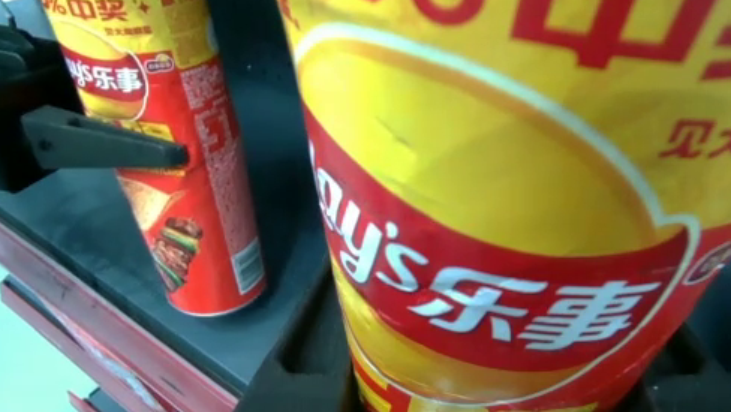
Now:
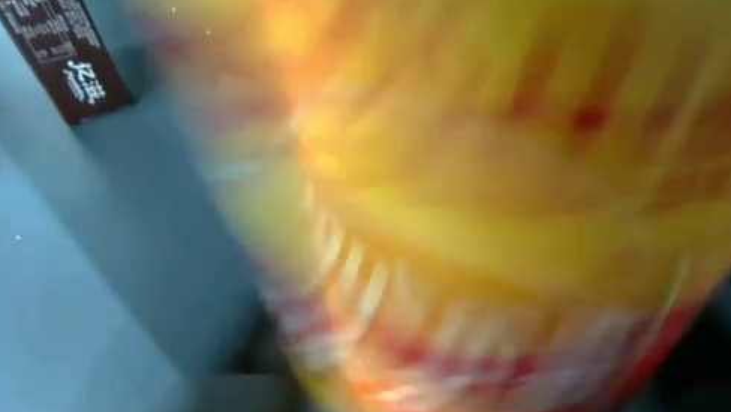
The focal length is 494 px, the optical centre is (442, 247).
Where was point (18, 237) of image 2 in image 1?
hidden
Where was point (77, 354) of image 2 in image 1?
hidden
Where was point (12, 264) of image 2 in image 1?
hidden
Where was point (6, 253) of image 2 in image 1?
hidden
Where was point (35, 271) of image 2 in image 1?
hidden
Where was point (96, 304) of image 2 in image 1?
hidden
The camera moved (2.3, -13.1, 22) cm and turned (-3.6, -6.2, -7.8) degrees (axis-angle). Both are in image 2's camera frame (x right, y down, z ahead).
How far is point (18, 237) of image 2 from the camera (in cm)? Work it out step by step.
Match in image 1: hidden, so can't triangulate
Depth by eye ≈ 28.8 cm
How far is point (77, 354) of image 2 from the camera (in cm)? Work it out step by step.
Match in image 1: hidden, so can't triangulate
Depth by eye ≈ 23.7 cm
